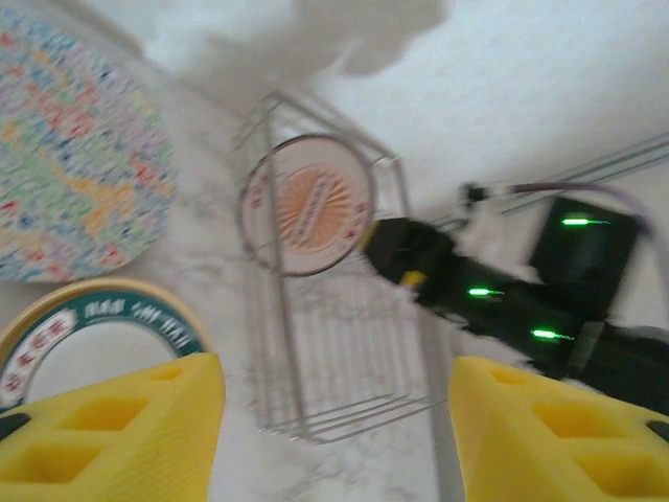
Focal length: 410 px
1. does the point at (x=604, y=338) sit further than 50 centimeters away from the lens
no
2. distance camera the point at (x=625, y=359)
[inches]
10.0
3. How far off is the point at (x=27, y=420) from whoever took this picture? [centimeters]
6.4
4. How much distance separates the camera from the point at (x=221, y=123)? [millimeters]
565
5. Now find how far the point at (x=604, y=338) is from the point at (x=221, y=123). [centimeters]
50.4
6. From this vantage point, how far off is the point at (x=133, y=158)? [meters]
0.427
